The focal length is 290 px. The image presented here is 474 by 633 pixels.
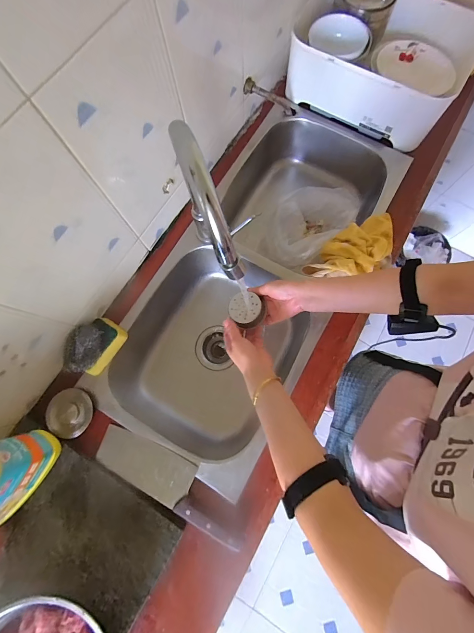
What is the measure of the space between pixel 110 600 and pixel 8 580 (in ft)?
0.514

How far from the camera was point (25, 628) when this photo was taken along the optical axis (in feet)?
1.498

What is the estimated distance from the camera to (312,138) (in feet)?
2.328

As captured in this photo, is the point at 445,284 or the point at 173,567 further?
the point at 173,567

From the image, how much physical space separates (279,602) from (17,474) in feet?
3.894

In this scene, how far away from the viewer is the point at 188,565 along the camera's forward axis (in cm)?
51.4

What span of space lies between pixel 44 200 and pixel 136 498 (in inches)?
18.97

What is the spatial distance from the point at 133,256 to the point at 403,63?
0.761 metres

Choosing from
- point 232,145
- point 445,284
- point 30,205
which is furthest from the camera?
point 232,145

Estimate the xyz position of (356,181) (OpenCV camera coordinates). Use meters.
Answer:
(0.317, -0.360, 0.726)

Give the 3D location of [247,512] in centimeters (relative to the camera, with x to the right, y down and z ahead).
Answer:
(2.0, 32.9, 52.7)

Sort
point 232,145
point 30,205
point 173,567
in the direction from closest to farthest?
point 30,205 → point 173,567 → point 232,145

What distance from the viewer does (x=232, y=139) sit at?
67.1 centimetres

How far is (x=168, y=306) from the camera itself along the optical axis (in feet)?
2.401

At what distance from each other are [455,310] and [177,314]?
1.872ft

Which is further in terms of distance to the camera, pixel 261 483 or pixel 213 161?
pixel 213 161

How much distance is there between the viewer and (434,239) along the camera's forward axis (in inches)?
46.83

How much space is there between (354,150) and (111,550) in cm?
94.1

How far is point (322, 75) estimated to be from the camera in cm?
58.3

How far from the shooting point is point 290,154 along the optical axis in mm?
766

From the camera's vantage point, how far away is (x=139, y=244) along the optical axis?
1.911 feet

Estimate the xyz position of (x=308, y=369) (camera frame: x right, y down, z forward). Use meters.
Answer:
(0.142, 0.100, 0.576)

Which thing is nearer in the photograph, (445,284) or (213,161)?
(445,284)
